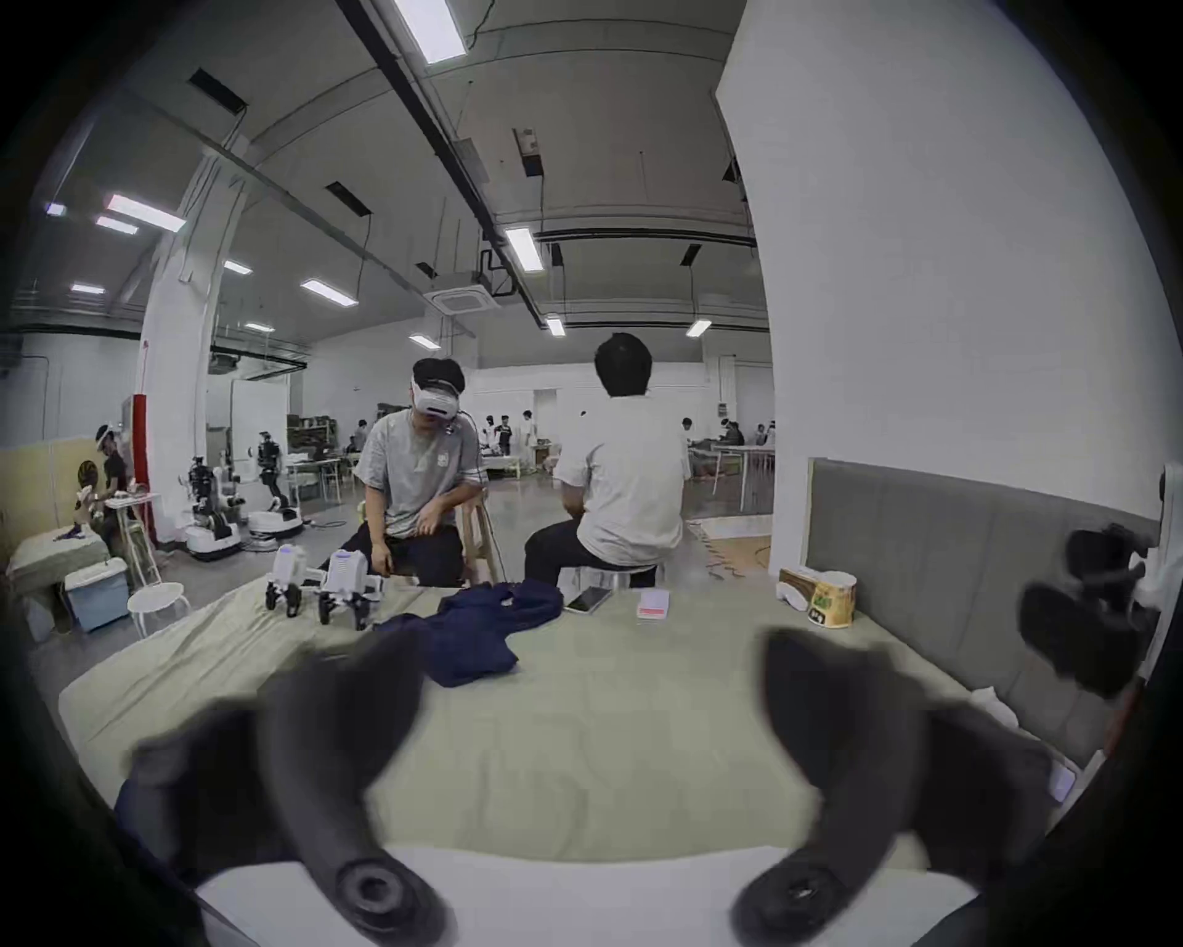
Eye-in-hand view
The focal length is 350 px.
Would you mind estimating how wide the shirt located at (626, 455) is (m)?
Probably around 0.408 m.
